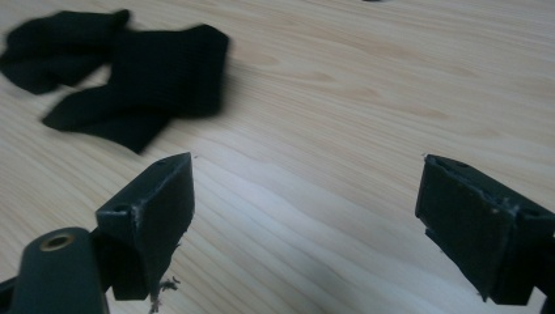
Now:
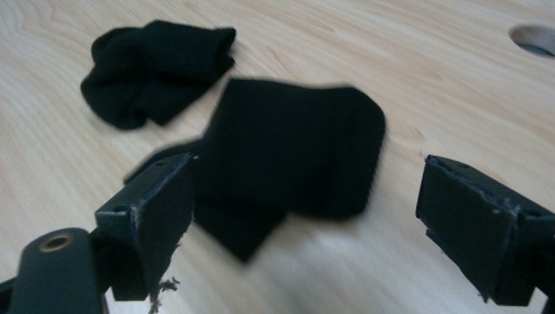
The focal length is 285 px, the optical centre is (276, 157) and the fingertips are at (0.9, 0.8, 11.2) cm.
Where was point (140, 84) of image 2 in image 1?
[50, 57]
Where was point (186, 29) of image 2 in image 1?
[88, 15]
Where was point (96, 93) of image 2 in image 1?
[13, 68]
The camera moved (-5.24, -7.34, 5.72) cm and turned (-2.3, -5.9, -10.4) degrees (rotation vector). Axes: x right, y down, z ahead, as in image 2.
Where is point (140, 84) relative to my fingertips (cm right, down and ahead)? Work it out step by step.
Same point in image 1: (50, 57)
Lens distortion: small
Without the rotation = (50, 57) rotated by (2.3, 5.9, 10.4) degrees = (112, 17)
Parallax in y = 17 − 84 = -67 px
Pixels from centre = 17 − 157 = -140 px
Depth = (focal length × move down − pixels from centre × move ahead) / parallax = (285 × (-7.34) − (-140) × 5.72) / (-67) = (-2091.9 − (-800.8)) / (-67) = -1291.1 / (-67) = 19.3 cm
Right of the camera = (x − centre x) × depth / focal length = (140 − 276) × 19.3 / 285 = -9.2 cm
Down from the camera = (y − centre y) × depth / focal length = (84 − 157) × 19.3 / 285 = -4.9 cm
From the fingertips = (right, down, depth) − fingertips = (-9.2, -4.9, 19.3) − (0.9, 0.8, 11.2) = (-10.1, -5.7, 8.1) cm
Between the fingers? no
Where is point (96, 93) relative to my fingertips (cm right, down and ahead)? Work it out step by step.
Same point in image 1: (13, 68)
Lens distortion: small
Without the rotation = (13, 68) rotated by (2.3, 5.9, 10.4) degrees = (78, 22)
Parallax in y = 22 − 93 = -71 px
Pixels from centre = 22 − 157 = -135 px
Depth = (focal length × move down − pixels from centre × move ahead) / parallax = (285 × (-7.34) − (-135) × 5.72) / (-71) = (-2091.9 − (-772.2)) / (-71) = -1319.7 / (-71) = 18.6 cm
Right of the camera ≈ -11.9 cm
Down from the camera ≈ -4.2 cm
From the fingertips = (right, down, depth) − fingertips = (-11.9, -4.2, 18.6) − (0.9, 0.8, 11.2) = (-12.8, -5.0, 7.4) cm
Between the fingers? no
